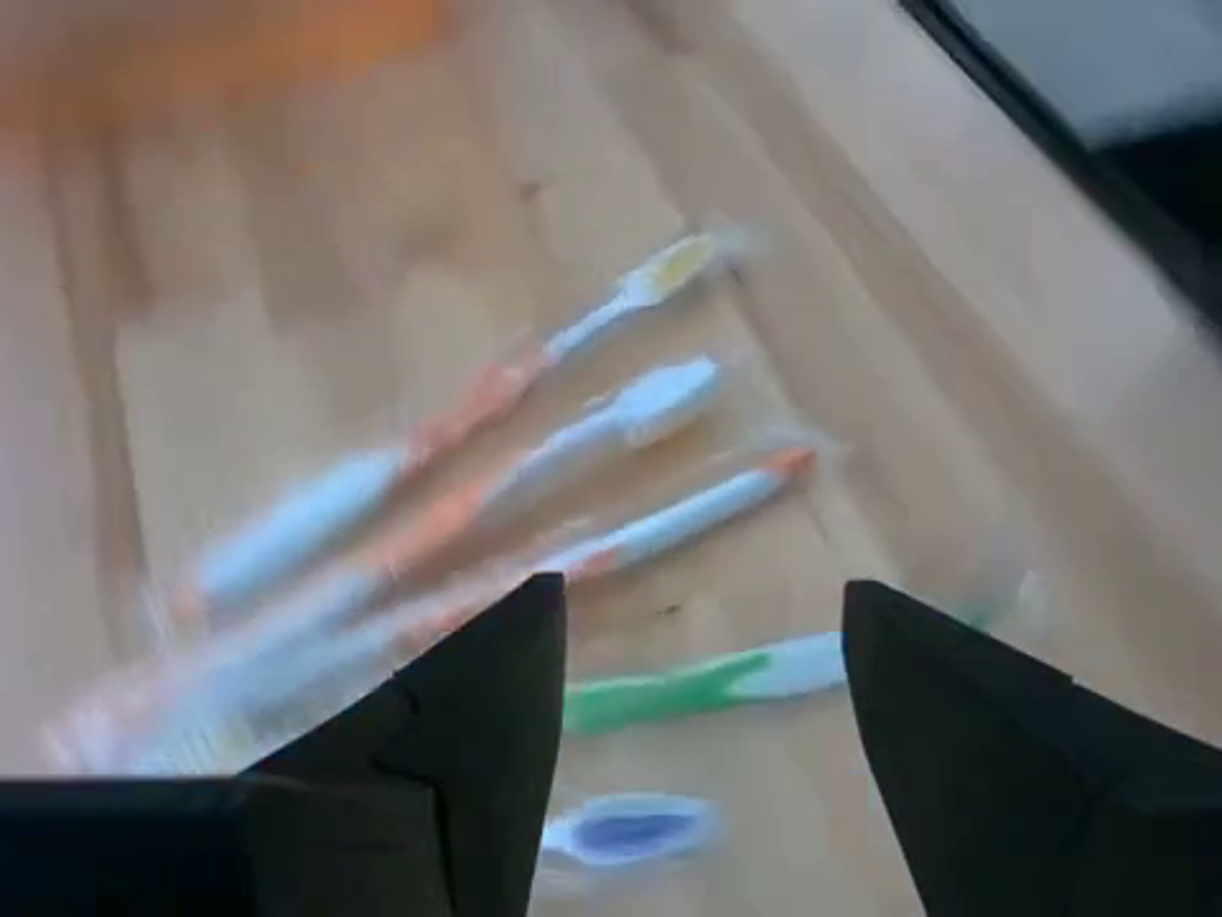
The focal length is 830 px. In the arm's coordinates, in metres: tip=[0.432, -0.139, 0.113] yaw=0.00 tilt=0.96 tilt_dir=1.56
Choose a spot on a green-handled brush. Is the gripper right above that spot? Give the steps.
Green-handled brush: pixel (701, 686)
Where the gripper would land: (674, 789)
Offset right in the image ≈ 0.007 m
Offset up in the image ≈ 0.023 m
Image right, in the arm's axes = (cos(yaw), sin(yaw)) = (cos(0.00), sin(0.00)) = (1.000, 0.000)
Image up, in the arm's axes = (-sin(yaw), cos(yaw)) = (0.000, 1.000)
Move = offset right * image right + offset up * image up = 0.007 * (1.000, 0.000) + 0.023 * (0.000, 1.000) = (0.007, 0.023) m
Target = tip + move = (0.432, -0.139) + (0.007, 0.023) = (0.439, -0.116) m
Distance to move = sqrt(0.007^2 + 0.023^2) = 0.024 m
Lined up (within 0.02 m)? 0.024 >= 0.02, so no
